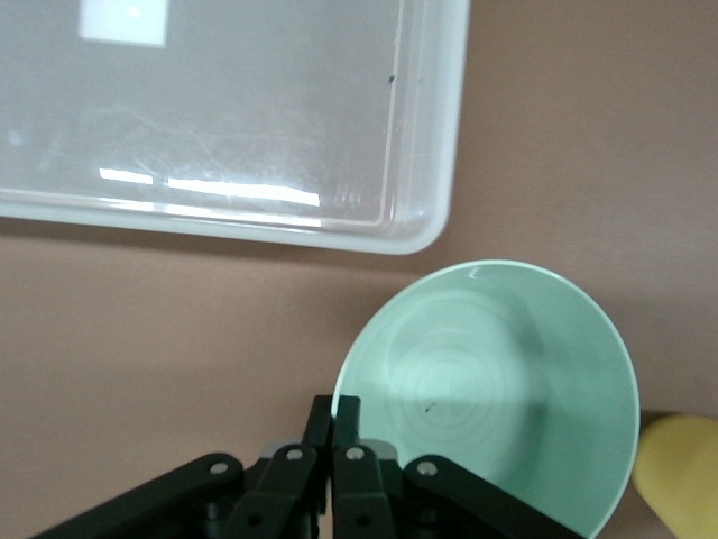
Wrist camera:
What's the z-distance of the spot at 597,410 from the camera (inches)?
About 6.5 inches from the camera.
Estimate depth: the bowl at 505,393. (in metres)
0.200 metres from the camera.
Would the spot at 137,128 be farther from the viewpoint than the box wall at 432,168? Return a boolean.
true
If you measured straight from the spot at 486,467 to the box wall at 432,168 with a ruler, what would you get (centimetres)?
Around 13.7 centimetres.
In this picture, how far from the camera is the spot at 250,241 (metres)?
0.235 metres or so.
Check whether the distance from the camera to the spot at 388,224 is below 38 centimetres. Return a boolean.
true
